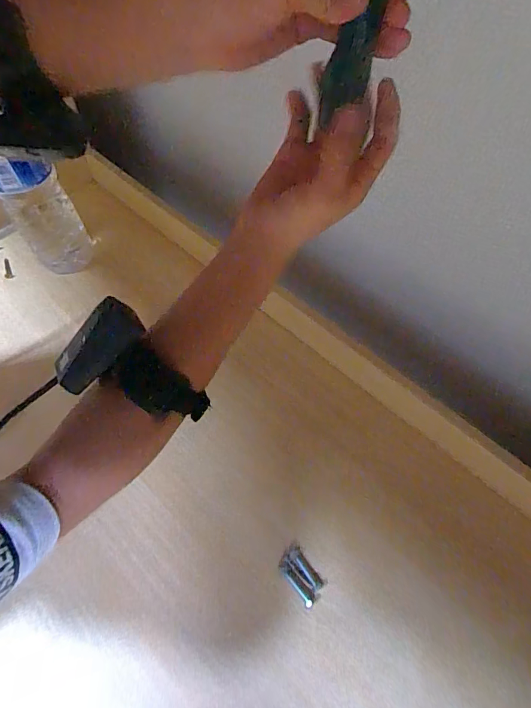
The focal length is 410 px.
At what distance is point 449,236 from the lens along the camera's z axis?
601 mm

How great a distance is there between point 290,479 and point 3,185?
1.692 feet

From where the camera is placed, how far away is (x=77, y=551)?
1.495ft

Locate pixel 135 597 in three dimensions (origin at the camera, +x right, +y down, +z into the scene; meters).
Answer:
(-0.135, 0.253, 0.427)

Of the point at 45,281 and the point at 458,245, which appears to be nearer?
the point at 458,245

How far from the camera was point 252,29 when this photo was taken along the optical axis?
0.817 ft

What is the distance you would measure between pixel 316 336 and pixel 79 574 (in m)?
0.415

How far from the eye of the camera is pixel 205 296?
32.5 centimetres

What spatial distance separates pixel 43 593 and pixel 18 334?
359 mm

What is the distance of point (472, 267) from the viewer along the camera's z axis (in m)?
0.594

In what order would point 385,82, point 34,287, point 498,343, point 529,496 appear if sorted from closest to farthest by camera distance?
point 385,82
point 529,496
point 498,343
point 34,287

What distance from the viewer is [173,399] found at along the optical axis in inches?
12.25

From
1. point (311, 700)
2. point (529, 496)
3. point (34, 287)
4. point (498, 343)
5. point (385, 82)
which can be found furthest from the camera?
point (34, 287)

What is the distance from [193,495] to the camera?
0.493 metres

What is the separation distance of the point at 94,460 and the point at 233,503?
0.713 ft

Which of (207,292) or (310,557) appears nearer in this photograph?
(207,292)

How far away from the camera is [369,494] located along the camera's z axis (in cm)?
49.5

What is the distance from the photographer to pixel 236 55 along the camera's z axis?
0.270 m

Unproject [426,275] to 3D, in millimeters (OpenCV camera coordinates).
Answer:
(241, -118, 617)

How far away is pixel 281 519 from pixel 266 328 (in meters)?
0.267

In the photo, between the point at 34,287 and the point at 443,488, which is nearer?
the point at 443,488

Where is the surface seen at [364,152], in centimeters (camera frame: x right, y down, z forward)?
(7.1, -14.4, 29.4)

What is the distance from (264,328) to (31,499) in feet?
1.301
